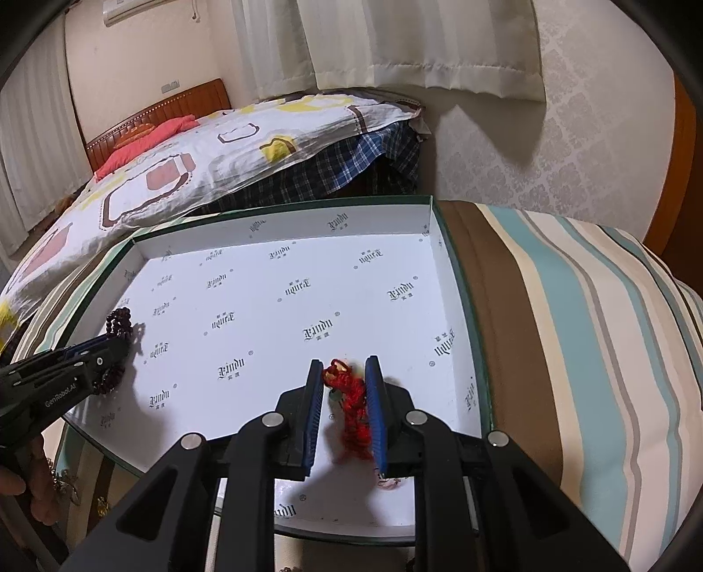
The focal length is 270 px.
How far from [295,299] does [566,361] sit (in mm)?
184

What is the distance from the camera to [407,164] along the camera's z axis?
0.776 m

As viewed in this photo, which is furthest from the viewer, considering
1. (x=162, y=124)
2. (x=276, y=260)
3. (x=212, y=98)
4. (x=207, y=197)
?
(x=212, y=98)

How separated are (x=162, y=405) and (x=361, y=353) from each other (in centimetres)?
13.3

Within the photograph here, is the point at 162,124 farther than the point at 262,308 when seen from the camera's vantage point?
Yes

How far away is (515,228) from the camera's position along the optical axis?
233 millimetres

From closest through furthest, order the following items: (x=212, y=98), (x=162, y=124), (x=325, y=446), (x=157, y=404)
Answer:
(x=325, y=446) < (x=157, y=404) < (x=162, y=124) < (x=212, y=98)

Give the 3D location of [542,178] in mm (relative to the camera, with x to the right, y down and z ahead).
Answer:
(500, -307, 481)

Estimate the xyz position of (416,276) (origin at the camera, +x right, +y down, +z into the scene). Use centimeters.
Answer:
(5.1, -1.7, 18.1)

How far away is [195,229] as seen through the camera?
0.230m

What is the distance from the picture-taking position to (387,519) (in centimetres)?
8.7

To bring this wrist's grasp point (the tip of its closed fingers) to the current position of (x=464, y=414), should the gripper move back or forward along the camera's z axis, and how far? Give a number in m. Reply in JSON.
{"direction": "back", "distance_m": 0.020}

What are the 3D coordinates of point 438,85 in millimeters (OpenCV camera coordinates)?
(258, -585, 517)

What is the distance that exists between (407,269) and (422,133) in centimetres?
72.6

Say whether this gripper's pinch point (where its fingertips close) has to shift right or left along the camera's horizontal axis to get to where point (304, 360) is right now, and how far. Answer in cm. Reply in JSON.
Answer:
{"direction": "left", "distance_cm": 2.3}

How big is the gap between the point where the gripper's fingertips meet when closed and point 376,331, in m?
0.038

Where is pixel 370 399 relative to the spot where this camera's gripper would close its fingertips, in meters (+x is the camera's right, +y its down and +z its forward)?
(0.009, -0.001, -0.035)

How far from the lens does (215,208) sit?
515 mm

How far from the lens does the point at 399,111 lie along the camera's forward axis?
0.621m

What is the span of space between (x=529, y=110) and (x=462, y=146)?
0.251 metres

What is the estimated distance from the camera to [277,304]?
0.596ft

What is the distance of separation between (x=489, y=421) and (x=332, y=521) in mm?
79

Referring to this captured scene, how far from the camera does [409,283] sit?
0.178m

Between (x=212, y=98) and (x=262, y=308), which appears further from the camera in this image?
(x=212, y=98)

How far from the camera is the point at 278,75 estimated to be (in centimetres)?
84.0

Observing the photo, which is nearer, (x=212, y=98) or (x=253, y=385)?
(x=253, y=385)
